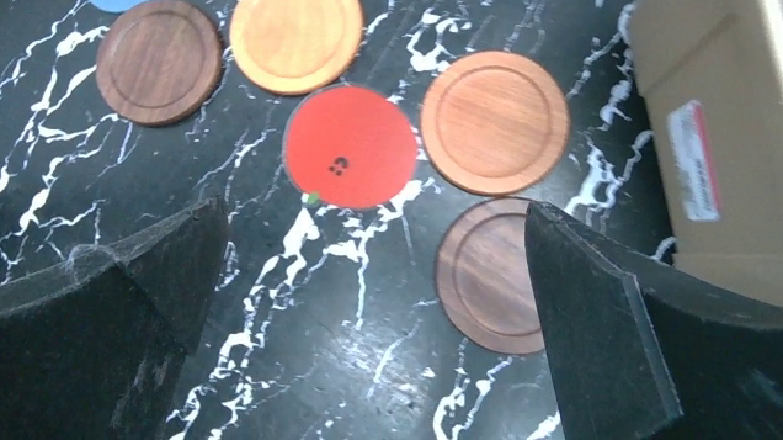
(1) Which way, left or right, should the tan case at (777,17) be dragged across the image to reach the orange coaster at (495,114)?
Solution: left
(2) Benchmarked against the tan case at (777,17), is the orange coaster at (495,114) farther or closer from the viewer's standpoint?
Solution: farther
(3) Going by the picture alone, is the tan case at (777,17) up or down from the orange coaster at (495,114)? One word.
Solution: up
